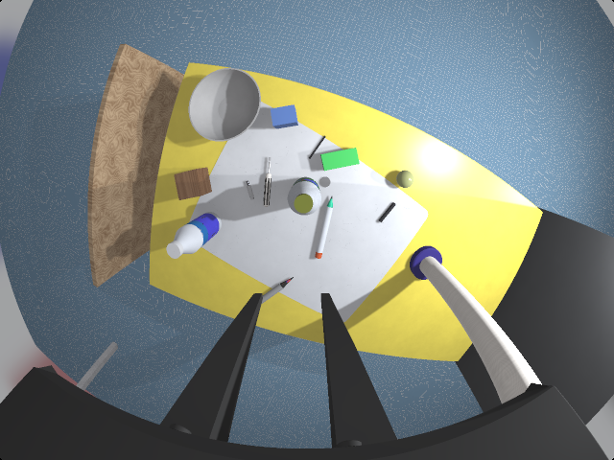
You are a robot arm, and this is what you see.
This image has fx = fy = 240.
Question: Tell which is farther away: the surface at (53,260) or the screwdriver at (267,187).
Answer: the surface at (53,260)

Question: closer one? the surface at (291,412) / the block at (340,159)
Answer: the block at (340,159)

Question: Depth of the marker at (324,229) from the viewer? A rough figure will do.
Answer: roughly 53 cm

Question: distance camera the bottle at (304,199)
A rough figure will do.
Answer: roughly 37 cm

